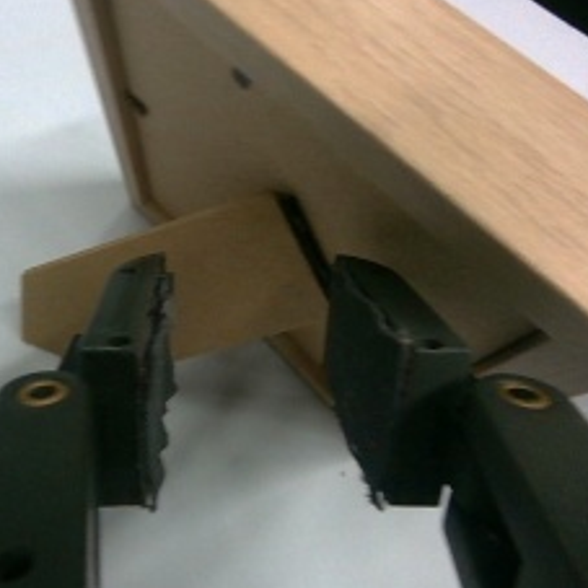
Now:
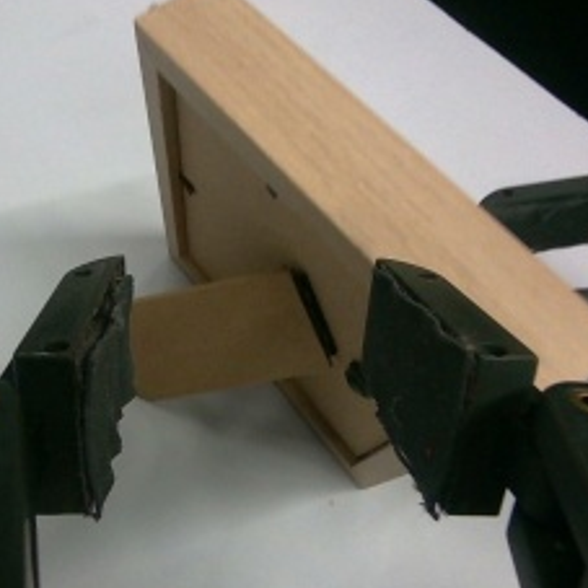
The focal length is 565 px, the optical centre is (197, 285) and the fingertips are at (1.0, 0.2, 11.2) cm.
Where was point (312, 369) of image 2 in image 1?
[309, 318]
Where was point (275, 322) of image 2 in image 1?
[260, 263]
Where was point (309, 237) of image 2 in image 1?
[298, 137]
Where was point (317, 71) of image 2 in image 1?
out of view
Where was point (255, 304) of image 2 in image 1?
[232, 242]
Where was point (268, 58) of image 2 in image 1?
out of view
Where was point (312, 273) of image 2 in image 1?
[303, 192]
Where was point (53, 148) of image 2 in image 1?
out of view
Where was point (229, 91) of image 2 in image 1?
out of view
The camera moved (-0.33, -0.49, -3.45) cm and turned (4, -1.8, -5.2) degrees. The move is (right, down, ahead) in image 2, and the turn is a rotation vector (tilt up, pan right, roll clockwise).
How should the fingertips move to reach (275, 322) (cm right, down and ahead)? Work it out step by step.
Match in image 1: (260, 263)
Lens distortion: small
Corrected for the turn = (260, 263) rotated by (-4, 1.8, 5.2) degrees = (278, 309)
Shift in y = 309 - 322 = -13 px
Pixels from centre = 309 - 285 = 24 px
Depth = (focal length * move down - pixels from centre * move ahead) / shift = (565 * (-0.49) - 24 * (-3.45)) / (-13) = (-276.85 - (-82.8)) / (-13) = -194.05 / (-13) = 14.9 cm
Right of the camera = (x - centre x) * depth / focal length = (275 - 197) * 14.9 / 565 = 2.1 cm
Down from the camera = (y - centre y) * depth / focal length = (322 - 285) * 14.9 / 565 = 1.0 cm
From the fingertips = (right, down, depth) - fingertips = (2.1, 1.0, 14.9) - (1.0, 0.2, 11.2) = (1.1, 0.8, 3.7) cm
Between the fingers? no
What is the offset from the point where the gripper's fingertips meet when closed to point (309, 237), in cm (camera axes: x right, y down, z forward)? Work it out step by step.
Match in image 1: (298, 137)
Lens distortion: small
Corrected for the turn = (298, 137) rotated by (-4, 1.8, 5.2) degrees = (326, 188)
Shift in y = 188 - 237 = -49 px
Pixels from centre = 188 - 285 = -97 px
Depth = (focal length * move down - pixels from centre * move ahead) / shift = (565 * (-0.49) - (-97) * (-3.45)) / (-49) = (-276.85 - 334.65) / (-49) = -611.5 / (-49) = 12.5 cm
Right of the camera = (x - centre x) * depth / focal length = (309 - 197) * 12.5 / 565 = 2.5 cm
Down from the camera = (y - centre y) * depth / focal length = (237 - 285) * 12.5 / 565 = -1.1 cm
From the fingertips = (right, down, depth) - fingertips = (2.5, -1.1, 12.5) - (1.0, 0.2, 11.2) = (1.5, -1.3, 1.3) cm
Between the fingers? no
